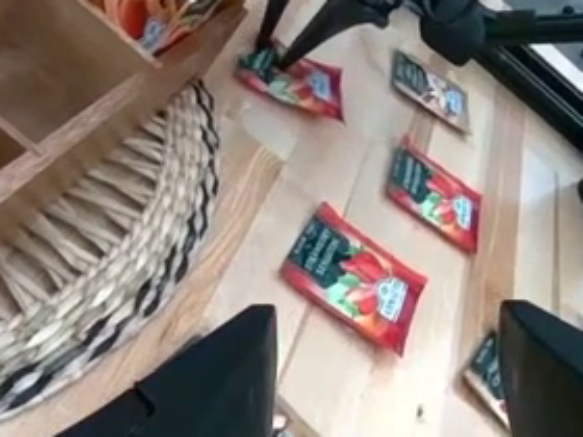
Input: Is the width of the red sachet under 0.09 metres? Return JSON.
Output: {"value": true}
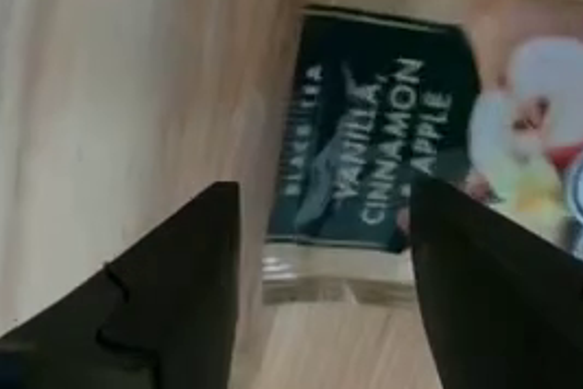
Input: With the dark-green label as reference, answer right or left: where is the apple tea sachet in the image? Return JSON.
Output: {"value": "right"}
